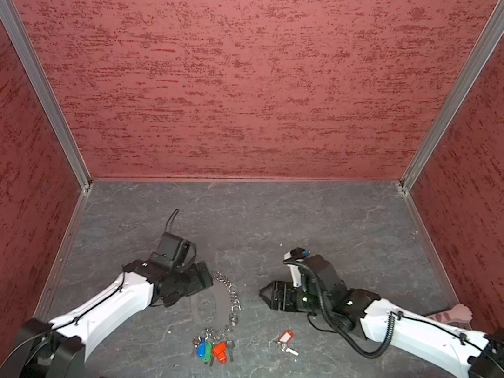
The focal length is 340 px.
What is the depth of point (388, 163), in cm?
121.4
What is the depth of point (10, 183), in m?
0.856
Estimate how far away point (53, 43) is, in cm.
90.0
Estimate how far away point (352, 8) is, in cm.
82.1
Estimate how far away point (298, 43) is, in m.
0.885
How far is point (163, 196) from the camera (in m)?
1.199
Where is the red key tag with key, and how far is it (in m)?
(287, 337), 0.873 m
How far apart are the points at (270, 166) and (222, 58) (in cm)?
43.5
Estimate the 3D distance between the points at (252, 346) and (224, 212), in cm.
45.5
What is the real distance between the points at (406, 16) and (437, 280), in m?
0.727
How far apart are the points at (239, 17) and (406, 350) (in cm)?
80.7
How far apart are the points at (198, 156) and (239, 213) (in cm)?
25.1
